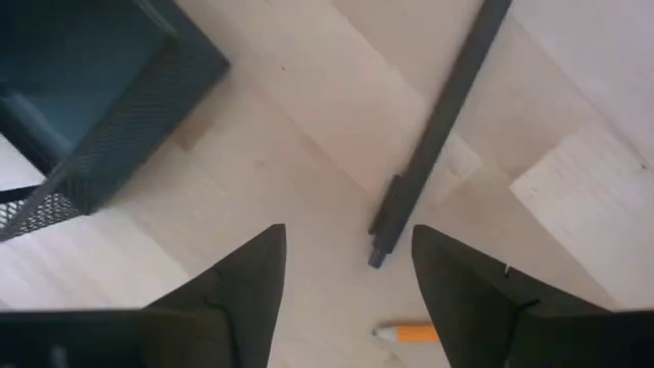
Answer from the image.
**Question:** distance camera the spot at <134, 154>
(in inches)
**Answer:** Estimated at 6.0 in.

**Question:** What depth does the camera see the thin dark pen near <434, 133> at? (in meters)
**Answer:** I'd estimate 0.143 m.

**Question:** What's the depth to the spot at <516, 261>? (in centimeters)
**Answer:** Roughly 14.9 cm from the viewpoint.

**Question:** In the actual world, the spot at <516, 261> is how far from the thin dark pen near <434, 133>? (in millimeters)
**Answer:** About 69 mm.

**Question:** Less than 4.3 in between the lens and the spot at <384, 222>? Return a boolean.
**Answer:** False

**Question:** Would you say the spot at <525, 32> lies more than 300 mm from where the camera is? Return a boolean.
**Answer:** False

